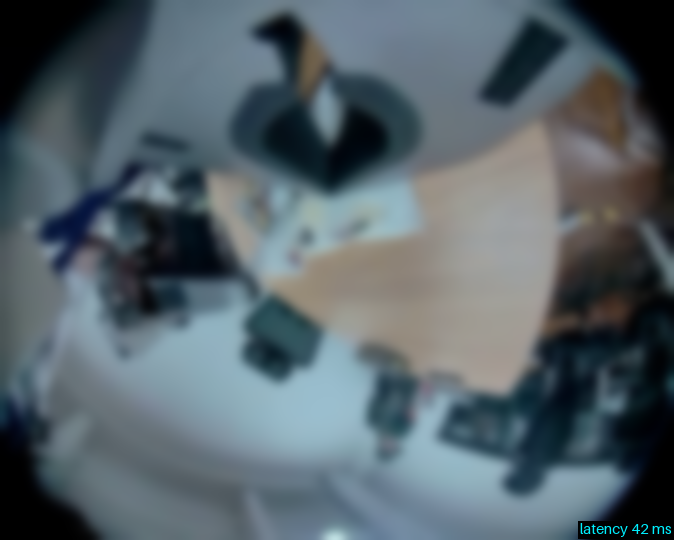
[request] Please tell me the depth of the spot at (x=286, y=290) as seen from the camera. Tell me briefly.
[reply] Maybe 54 centimeters.
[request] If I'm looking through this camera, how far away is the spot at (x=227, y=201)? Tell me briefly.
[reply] Its depth is about 25 centimeters.
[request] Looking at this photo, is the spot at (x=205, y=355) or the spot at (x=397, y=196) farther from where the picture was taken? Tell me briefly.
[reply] The spot at (x=205, y=355) is farther.
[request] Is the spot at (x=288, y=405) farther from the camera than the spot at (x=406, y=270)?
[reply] yes
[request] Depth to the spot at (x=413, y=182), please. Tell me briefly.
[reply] 10 centimeters, roughly.
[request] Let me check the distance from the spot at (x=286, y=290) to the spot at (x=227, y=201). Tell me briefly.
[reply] approx 35 centimeters
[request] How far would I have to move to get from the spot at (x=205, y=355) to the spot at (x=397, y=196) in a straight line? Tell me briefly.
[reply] 167 centimeters
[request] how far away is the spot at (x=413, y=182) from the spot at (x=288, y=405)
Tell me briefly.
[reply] Around 198 centimeters, point to point.
